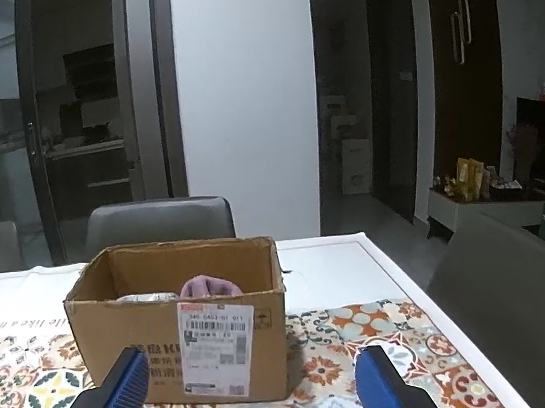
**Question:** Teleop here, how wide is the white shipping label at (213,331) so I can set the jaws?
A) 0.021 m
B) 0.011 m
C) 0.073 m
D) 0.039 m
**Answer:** C

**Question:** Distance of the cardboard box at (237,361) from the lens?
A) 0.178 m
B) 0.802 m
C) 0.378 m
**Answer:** C

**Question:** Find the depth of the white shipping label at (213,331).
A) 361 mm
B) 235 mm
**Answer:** A

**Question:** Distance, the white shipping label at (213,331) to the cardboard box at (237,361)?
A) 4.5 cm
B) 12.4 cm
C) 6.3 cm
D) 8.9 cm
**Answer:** A

